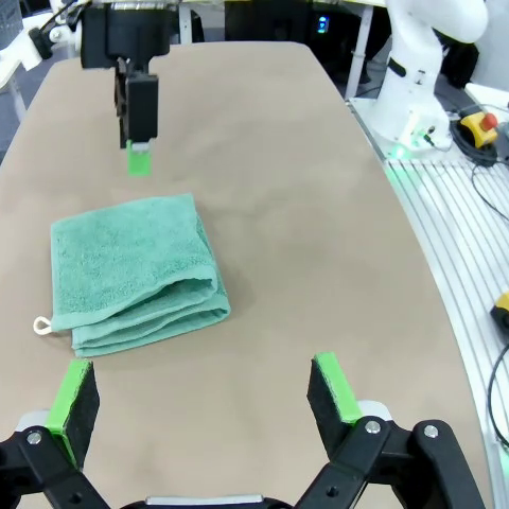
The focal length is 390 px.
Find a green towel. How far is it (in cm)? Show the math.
Pixel: (136, 276)
Edge pixels: (53, 294), (212, 254)
Apparent size = sqrt((212 - 53)^2 + (294 - 254)^2) = 164 px
Actual size: about 17.8 cm
Depth = focal length * actual size / apparent size = 390 * 17.8 / 164 = 42.3 cm
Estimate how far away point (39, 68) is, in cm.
276.7
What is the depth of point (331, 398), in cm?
10.9
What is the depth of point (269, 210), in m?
0.478
